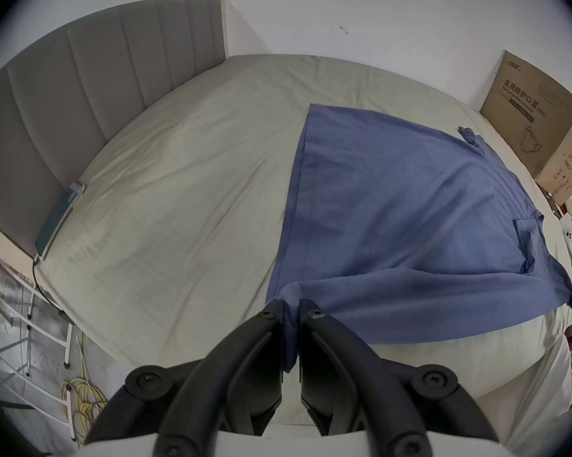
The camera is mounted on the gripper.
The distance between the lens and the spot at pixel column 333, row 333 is 2.9 inches.
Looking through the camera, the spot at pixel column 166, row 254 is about 7.2 inches away.
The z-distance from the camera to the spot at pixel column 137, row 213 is 8.3 inches.
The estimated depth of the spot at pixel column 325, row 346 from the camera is 2.7 inches.
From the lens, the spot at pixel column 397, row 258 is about 7.1 inches away.
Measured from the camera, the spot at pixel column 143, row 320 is 5.7 inches away.
